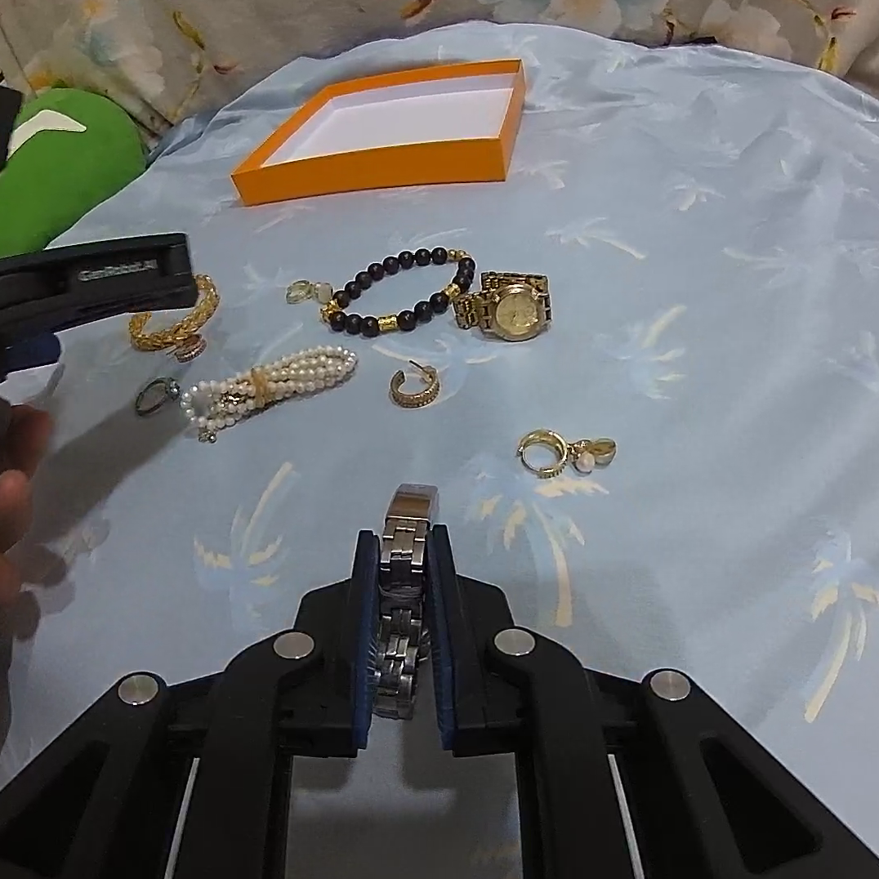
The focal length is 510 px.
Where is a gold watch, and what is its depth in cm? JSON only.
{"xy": [511, 306], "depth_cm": 18.4}
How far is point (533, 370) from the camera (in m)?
0.177
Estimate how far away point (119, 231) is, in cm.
40.3
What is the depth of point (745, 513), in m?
0.121
